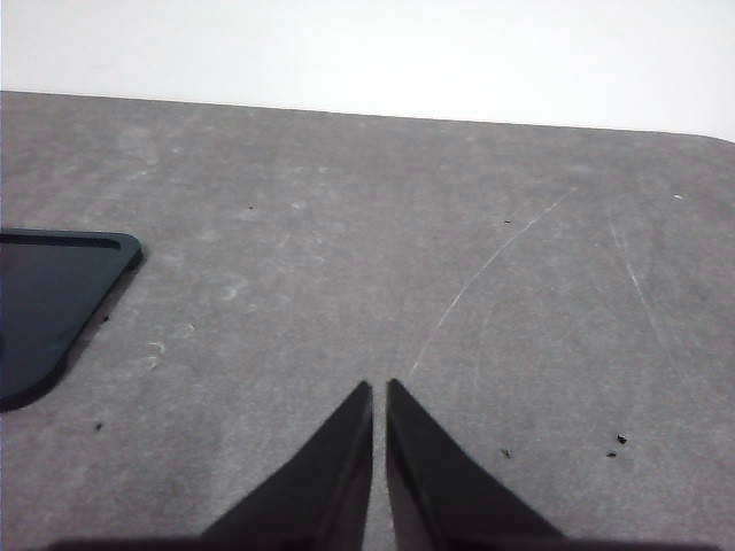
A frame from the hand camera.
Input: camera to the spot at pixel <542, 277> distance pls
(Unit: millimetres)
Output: approx. 388mm
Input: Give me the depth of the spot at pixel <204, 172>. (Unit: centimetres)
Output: approx. 50.0cm
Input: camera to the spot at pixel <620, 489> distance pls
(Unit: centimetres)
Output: approx. 24.1cm
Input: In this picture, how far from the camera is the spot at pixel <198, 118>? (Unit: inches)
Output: approx. 24.8in
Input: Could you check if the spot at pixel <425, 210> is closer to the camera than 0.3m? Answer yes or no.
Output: no
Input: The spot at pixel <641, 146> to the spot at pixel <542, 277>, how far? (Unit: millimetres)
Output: approx. 382mm
